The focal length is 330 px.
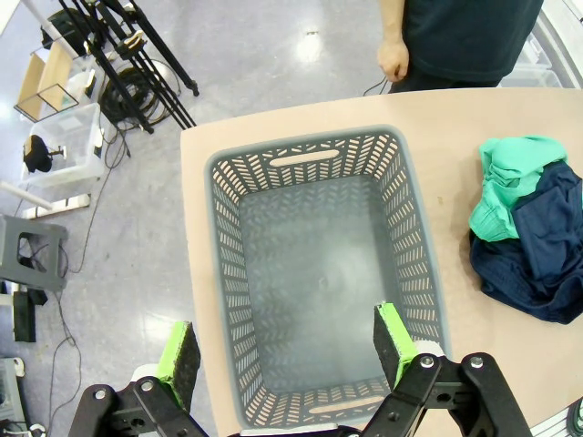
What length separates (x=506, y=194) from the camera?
0.358 m

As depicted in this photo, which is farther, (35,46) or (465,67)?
(35,46)

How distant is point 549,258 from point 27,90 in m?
2.177

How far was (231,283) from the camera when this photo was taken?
1.167 ft

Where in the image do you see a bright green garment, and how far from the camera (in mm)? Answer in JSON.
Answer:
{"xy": [510, 173], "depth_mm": 349}

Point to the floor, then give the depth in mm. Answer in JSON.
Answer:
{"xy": [273, 82], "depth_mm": 1505}

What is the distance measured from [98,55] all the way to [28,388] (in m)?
1.743

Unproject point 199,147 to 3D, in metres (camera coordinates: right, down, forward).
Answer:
(-0.142, -0.115, 0.493)

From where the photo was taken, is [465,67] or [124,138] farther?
[124,138]

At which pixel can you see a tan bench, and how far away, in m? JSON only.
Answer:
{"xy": [446, 154], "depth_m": 0.465}

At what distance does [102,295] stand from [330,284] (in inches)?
51.91

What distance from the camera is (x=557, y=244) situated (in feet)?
1.152

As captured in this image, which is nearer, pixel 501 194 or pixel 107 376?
pixel 501 194

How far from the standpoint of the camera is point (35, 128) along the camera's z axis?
1427mm

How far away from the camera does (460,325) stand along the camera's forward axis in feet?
1.342

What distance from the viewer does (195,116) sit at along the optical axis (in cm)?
149.6

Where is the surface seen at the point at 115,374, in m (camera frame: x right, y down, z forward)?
(-0.802, 0.699, 1.243)

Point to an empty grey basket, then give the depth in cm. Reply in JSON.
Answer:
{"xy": [228, 273], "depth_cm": 35.3}

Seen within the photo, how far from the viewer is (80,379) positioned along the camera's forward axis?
48.95 inches

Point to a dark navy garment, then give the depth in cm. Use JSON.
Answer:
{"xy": [537, 264], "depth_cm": 34.5}

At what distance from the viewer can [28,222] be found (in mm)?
1163

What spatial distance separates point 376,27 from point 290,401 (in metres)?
1.819
